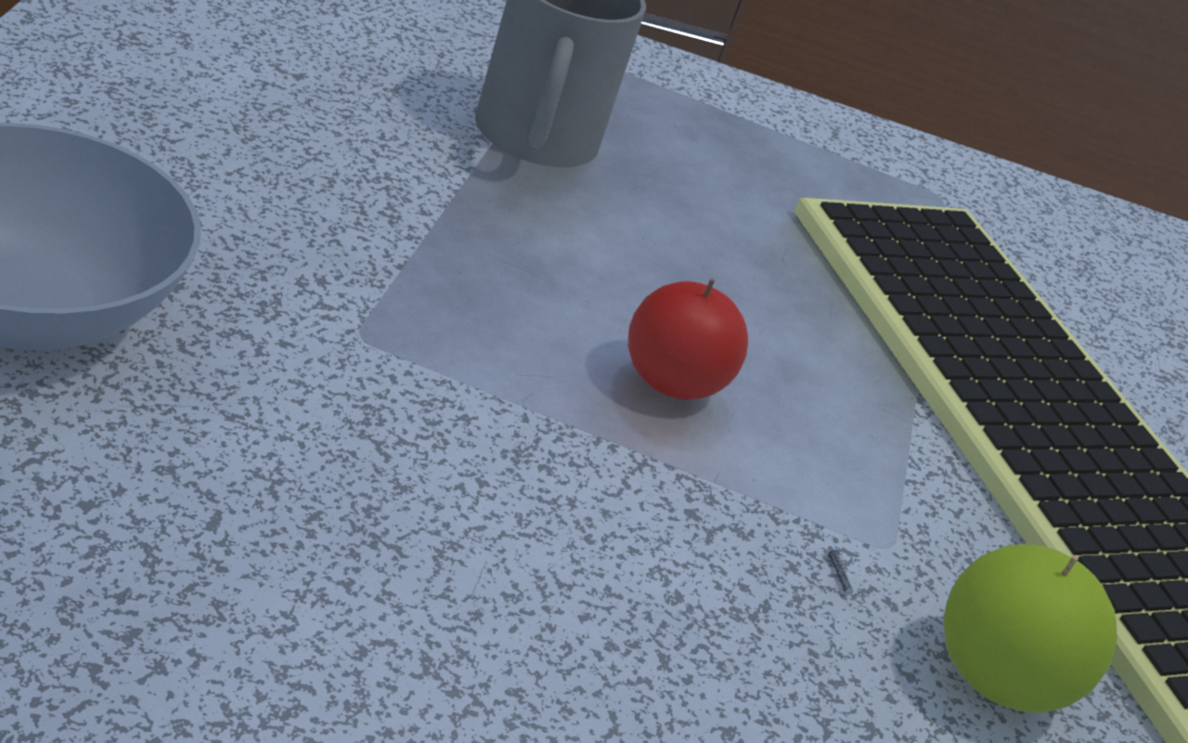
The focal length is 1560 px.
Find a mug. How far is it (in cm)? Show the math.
Position in the image: (556, 77)
Edge pixels: (491, 55), (618, 89)
Span in the image = √((618 - 491)² + (89 - 55)²) = 131 px
Physical span ≈ 7.8 cm
Depth = focal length × physical span / span in the image = 1560 × 7.8 / 131 = 92.9 cm
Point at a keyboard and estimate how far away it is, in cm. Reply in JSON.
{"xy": [1029, 420], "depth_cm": 84.7}
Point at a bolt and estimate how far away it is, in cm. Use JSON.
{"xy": [839, 568], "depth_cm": 72.5}
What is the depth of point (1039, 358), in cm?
90.6
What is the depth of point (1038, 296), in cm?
96.6
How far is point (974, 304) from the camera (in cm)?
93.0
